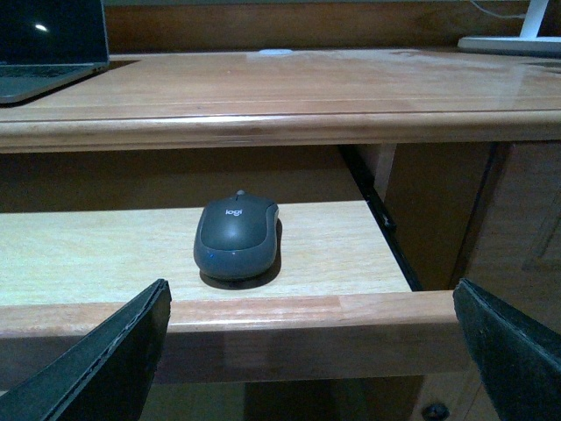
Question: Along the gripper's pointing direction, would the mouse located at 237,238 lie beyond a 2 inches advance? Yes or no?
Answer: yes

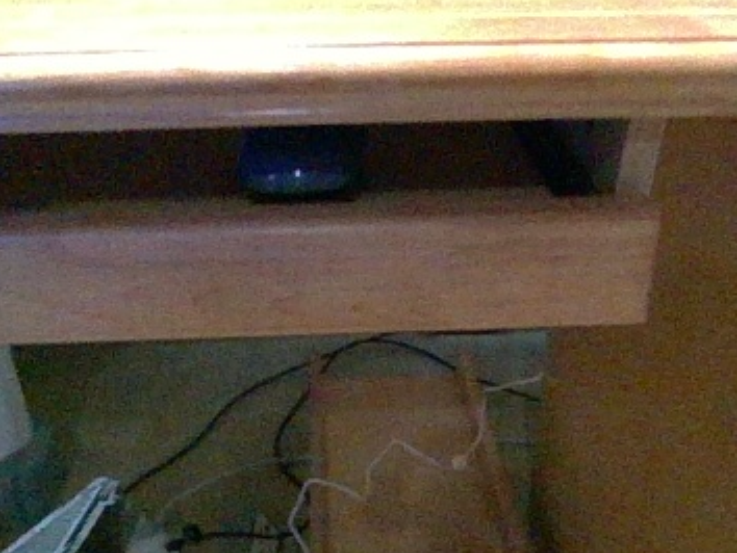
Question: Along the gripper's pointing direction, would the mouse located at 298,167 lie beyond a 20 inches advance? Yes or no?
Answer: no

